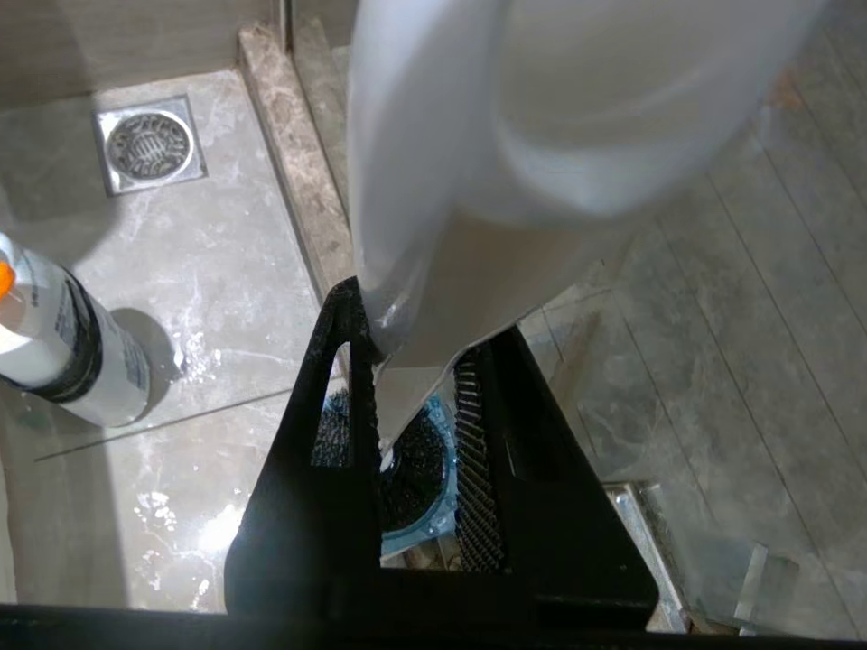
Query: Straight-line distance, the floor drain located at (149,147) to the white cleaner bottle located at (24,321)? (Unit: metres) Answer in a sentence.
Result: The distance separating the floor drain located at (149,147) and the white cleaner bottle located at (24,321) is roughly 0.351 m.
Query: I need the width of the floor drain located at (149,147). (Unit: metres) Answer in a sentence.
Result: The true width of the floor drain located at (149,147) is 0.098 m.
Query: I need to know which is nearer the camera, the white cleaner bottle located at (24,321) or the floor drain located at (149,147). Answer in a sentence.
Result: Comparing the white cleaner bottle located at (24,321) with the floor drain located at (149,147), the nearer to the camera is the white cleaner bottle.
